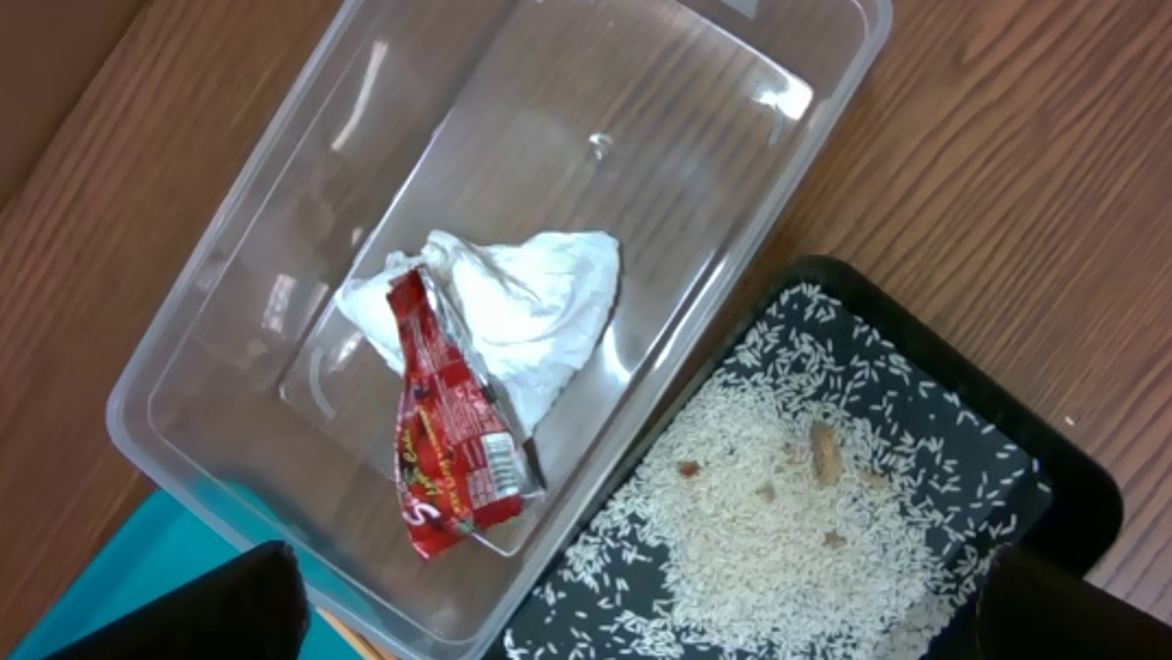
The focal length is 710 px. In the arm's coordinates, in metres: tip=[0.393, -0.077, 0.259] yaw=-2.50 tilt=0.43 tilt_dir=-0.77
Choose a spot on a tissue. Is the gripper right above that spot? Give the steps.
Tissue: pixel (519, 295)
Where the gripper would land: (678, 390)
Error right in the image ≈ -0.076 m
Error up in the image ≈ 0.047 m
Image right, in the arm's axes = (cos(yaw), sin(yaw)) = (cos(-2.50), sin(-2.50)) = (-0.801, -0.598)
Image up, in the arm's axes = (-sin(yaw), cos(yaw)) = (0.598, -0.801)
Move = error right × image right + error up × image up = -0.076 × (-0.801, -0.598) + 0.047 × (0.598, -0.801) = (0.089, 0.008) m
Target = tip + move = (0.393, -0.077) + (0.089, 0.008) = (0.482, -0.069) m
Length of the move = √(0.089² + 0.008²) = 0.089 m
Lined up (within 0.02 m)? 0.089 ≥ 0.02, so no
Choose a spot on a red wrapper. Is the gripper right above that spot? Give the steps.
Red wrapper: pixel (445, 425)
Where the gripper would land: (678, 390)
Error right in the image ≈ -0.111 m
Error up in the image ≈ -0.016 m
Image right, in the arm's axes = (cos(yaw), sin(yaw)) = (cos(-2.50), sin(-2.50)) = (-0.801, -0.598)
Image up, in the arm's axes = (-sin(yaw), cos(yaw)) = (0.598, -0.801)
Move = error right × image right + error up × image up = -0.111 × (-0.801, -0.598) + (-0.016) × (0.598, -0.801) = (0.079, 0.079) m
Target = tip + move = (0.393, -0.077) + (0.079, 0.079) = (0.472, 0.002) m
Length of the move = √(0.079² + 0.079²) = 0.112 m
Lined up (within 0.02 m)? 0.112 ≥ 0.02, so no
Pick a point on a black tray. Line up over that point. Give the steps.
Black tray: pixel (1059, 504)
Where the gripper would land: (678, 390)
Error right in the image ≈ 0.184 m
Error up in the image ≈ -0.053 m
Image right, in the arm's axes = (cos(yaw), sin(yaw)) = (cos(-2.50), sin(-2.50)) = (-0.801, -0.598)
Image up, in the arm's axes = (-sin(yaw), cos(yaw)) = (0.598, -0.801)
Move = error right × image right + error up × image up = 0.184 × (-0.801, -0.598) + (-0.053) × (0.598, -0.801) = (-0.179, -0.068) m
Target = tip + move = (0.393, -0.077) + (-0.179, -0.068) = (0.214, -0.145) m
Length of the move = √((-0.179)² + (-0.068)²) = 0.191 m
Lined up to begin with (within 0.02 m)? 0.191 ≥ 0.02, so no
